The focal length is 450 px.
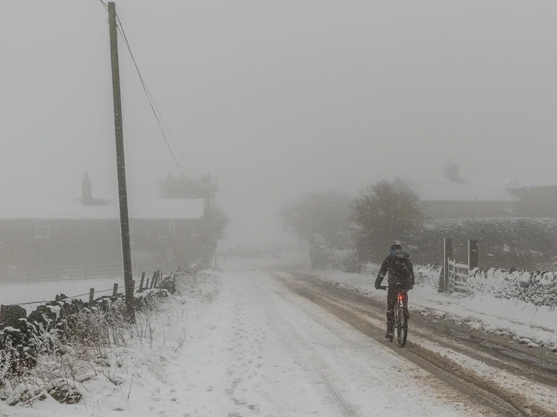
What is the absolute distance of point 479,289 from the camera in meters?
15.2

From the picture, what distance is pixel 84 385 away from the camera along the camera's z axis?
594 centimetres

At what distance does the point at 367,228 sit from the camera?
81.9 ft

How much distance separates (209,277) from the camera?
95.1ft

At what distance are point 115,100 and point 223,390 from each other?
8.39 meters

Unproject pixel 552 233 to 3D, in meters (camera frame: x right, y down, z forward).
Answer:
(15.52, 1.45, 24.66)

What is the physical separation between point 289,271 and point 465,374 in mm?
34174

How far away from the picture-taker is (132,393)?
593 centimetres

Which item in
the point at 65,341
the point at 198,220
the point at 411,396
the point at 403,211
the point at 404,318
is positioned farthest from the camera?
the point at 198,220

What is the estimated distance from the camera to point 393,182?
5590 centimetres

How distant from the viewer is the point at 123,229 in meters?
11.5

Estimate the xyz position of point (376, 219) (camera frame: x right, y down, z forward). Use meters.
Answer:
(5.44, 0.62, 24.60)

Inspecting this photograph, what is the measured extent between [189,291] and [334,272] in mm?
19890

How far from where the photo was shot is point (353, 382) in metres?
6.47

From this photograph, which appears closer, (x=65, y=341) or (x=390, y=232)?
(x=65, y=341)

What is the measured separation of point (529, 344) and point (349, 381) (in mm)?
4410

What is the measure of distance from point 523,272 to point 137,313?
11106mm

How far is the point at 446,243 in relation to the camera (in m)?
18.5

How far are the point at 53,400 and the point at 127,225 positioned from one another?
259 inches

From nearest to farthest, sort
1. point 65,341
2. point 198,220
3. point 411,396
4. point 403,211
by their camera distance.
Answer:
point 411,396, point 65,341, point 403,211, point 198,220

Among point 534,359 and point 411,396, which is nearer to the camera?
point 411,396

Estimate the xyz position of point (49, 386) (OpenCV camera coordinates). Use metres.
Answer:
(-2.89, 2.25, 5.67)

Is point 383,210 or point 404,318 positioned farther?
point 383,210
